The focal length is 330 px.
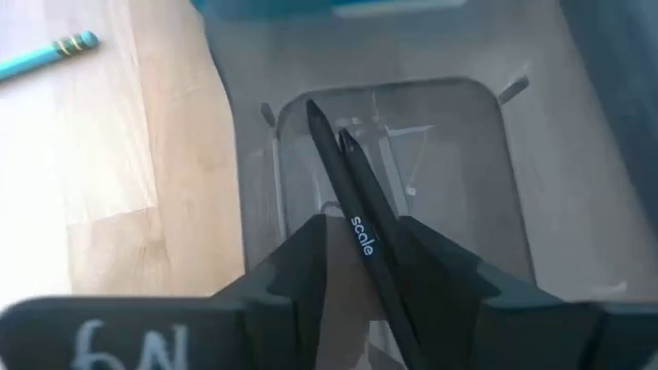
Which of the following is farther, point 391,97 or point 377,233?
point 391,97

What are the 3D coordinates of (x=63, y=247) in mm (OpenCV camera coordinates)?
(-129, 32, 159)

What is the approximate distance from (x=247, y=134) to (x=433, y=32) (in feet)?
0.378

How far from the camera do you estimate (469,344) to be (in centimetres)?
6.1

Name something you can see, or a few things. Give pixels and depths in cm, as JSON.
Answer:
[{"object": "grey bin", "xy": [494, 206], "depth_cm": 16.1}]

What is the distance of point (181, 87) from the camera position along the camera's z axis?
175 millimetres

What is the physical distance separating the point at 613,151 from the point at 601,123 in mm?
15

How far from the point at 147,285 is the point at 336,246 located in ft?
0.301

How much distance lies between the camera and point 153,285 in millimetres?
156

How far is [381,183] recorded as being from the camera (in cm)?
16.4

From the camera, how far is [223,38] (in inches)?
7.12

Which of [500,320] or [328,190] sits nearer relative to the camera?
[500,320]

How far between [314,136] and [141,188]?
3.55 inches

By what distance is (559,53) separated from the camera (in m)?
0.178

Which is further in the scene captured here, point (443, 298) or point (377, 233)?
point (377, 233)

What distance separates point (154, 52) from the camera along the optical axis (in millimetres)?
179

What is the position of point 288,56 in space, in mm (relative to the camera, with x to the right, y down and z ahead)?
(-22, -68, 179)

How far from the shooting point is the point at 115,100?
0.569 feet
